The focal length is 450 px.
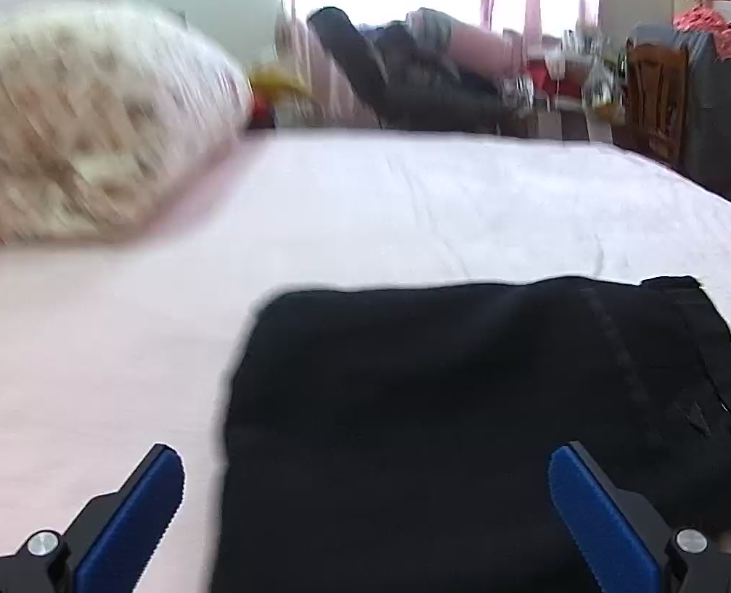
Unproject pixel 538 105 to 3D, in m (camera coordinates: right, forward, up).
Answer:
(0.815, 1.867, 0.918)

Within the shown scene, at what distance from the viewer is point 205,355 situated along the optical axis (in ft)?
1.030

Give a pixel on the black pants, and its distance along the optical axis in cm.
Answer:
(464,432), 20.0 cm

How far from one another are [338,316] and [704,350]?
0.782 feet

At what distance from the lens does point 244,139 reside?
1.073 m

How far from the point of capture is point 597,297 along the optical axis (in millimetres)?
265

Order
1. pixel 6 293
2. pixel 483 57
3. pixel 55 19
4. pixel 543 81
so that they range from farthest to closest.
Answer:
pixel 543 81 → pixel 483 57 → pixel 55 19 → pixel 6 293

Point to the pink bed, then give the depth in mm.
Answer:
(443, 200), 636 mm

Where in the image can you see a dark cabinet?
(726,84)

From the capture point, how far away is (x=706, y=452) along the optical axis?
166 millimetres

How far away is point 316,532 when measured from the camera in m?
0.154

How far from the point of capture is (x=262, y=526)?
156mm

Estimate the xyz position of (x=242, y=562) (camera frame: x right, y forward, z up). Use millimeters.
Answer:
(-47, 140, -98)

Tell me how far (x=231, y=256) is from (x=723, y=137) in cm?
191.4

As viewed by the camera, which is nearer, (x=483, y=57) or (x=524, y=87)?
(x=483, y=57)

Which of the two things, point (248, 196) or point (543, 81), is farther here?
point (543, 81)

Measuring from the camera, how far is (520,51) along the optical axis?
6.558 ft

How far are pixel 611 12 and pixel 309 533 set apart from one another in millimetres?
2909

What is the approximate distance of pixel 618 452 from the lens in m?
0.183

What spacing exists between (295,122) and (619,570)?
2.156m
